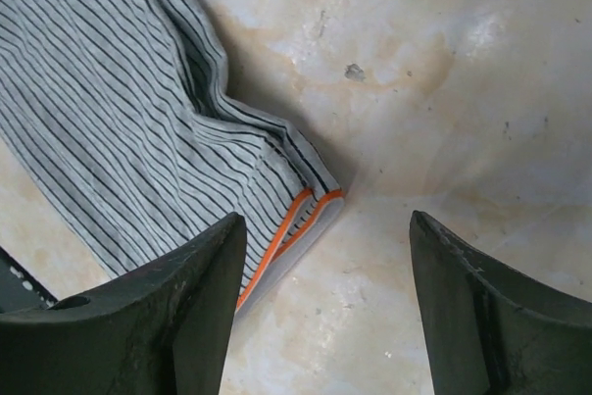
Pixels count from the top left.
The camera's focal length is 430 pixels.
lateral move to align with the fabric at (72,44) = Left: 139 millimetres
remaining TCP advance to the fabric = 113 millimetres
